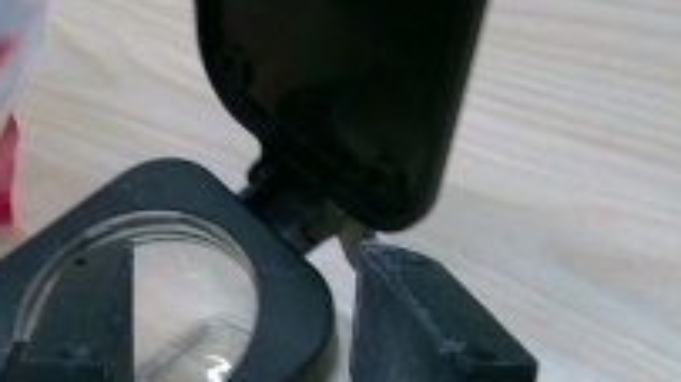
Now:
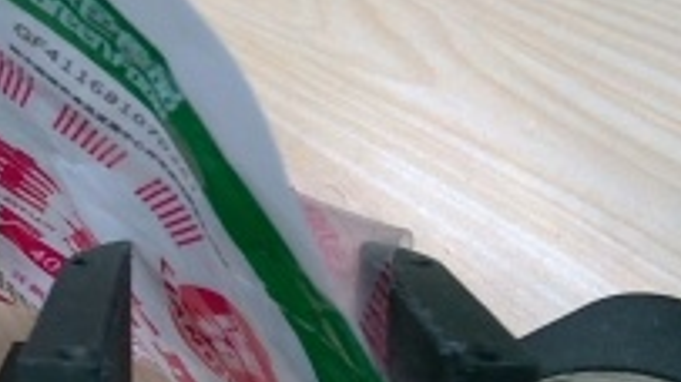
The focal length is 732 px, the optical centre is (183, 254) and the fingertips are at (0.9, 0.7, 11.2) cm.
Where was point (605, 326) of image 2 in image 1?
[127, 185]
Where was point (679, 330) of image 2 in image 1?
[172, 177]
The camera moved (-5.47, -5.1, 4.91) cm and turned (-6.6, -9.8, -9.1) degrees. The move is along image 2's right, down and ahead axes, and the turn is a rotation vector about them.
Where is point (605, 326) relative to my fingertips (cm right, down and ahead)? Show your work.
Same point in image 1: (127, 185)
Lens distortion: small
Without the rotation = (127, 185) rotated by (6.6, 9.8, 9.1) degrees = (271, 100)
Shift in x = 271 − 605 = -334 px
Pixels from centre = 271 − 183 = 88 px
Depth = (focal length × move right − pixels from centre × move ahead) ÷ shift = (732 × (-5.47) − 88 × 4.91) ÷ (-334) = (-4004.04 − 432.08) ÷ (-334) = -4436.12 ÷ (-334) = 13.3 cm
Right of the camera = (x − centre x) × depth ÷ focal length = (605 − 183) × 13.3 ÷ 732 = 7.7 cm
Down from the camera = (y − centre y) × depth ÷ focal length = (326 − 254) × 13.3 ÷ 732 = 1.3 cm
Offset = (right, down, depth) − fingertips = (7.7, 1.3, 13.3) − (0.9, 0.7, 11.2) = (6.8, 0.6, 2.1) cm
Would closing now pinch that exact spot? no
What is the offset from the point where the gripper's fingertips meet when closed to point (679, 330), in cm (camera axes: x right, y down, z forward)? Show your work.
Same point in image 1: (172, 177)
Lens distortion: small
Without the rotation = (172, 177) rotated by (6.6, 9.8, 9.1) degrees = (318, 98)
Shift in x = 318 − 679 = -361 px
Pixels from centre = 318 − 183 = 135 px
Depth = (focal length × move right − pixels from centre × move ahead) ÷ shift = (732 × (-5.47) − 135 × 4.91) ÷ (-361) = (-4004.04 − 662.85) ÷ (-361) = -4666.89 ÷ (-361) = 12.9 cm
Right of the camera = (x − centre x) × depth ÷ focal length = (679 − 183) × 12.9 ÷ 732 = 8.7 cm
Down from the camera = (y − centre y) × depth ÷ focal length = (330 − 254) × 12.9 ÷ 732 = 1.3 cm
Offset = (right, down, depth) − fingertips = (8.7, 1.3, 12.9) − (0.9, 0.7, 11.2) = (7.8, 0.6, 1.7) cm
Would closing now pinch that exact spot? no
